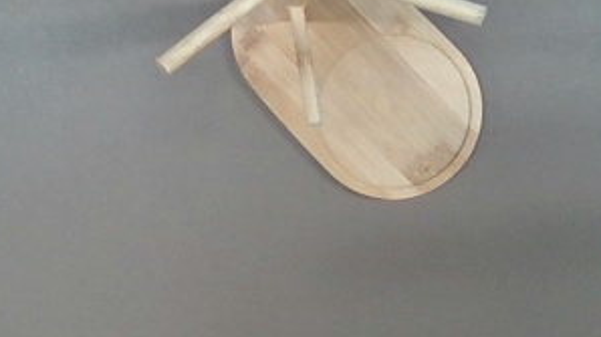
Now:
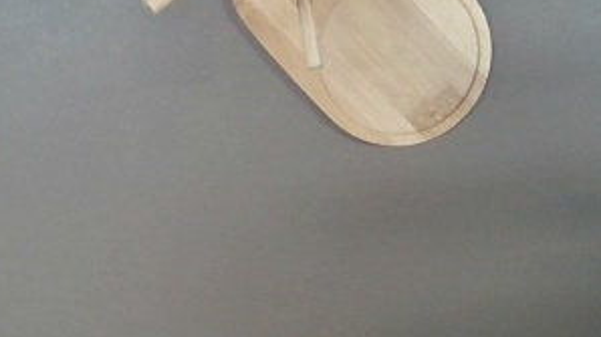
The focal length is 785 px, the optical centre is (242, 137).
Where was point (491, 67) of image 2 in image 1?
[482, 124]
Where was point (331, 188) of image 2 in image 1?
[331, 240]
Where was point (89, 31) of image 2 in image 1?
[100, 88]
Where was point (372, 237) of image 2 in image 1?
[370, 287]
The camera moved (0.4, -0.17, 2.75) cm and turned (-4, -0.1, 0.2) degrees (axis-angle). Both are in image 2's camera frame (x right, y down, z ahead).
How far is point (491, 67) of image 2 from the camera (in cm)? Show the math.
Match in image 1: (482, 124)
Lens distortion: small
Without the rotation = (482, 124) rotated by (4, 0.1, -0.2) degrees = (484, 68)
Disparity in x = 484 - 491 = -7 px, too small to triangulate
Estimated depth ≈ 58.7 cm
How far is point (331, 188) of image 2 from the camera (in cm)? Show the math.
Match in image 1: (331, 240)
Lens distortion: small
Without the rotation = (331, 240) rotated by (4, 0.1, -0.2) degrees = (332, 184)
Disparity in y = 184 - 188 = -4 px, too small to triangulate
Estimated depth ≈ 60.0 cm
